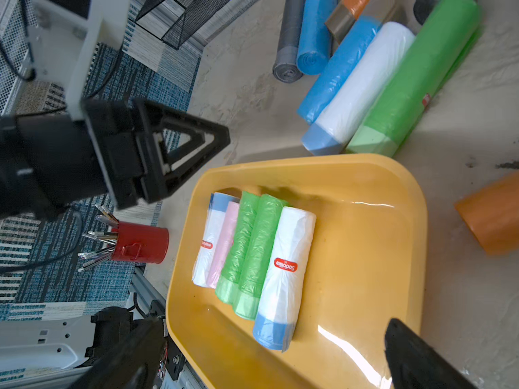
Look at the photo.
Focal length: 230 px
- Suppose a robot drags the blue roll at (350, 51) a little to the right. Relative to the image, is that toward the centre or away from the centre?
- away from the centre
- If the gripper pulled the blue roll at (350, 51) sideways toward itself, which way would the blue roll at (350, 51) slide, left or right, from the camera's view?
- left
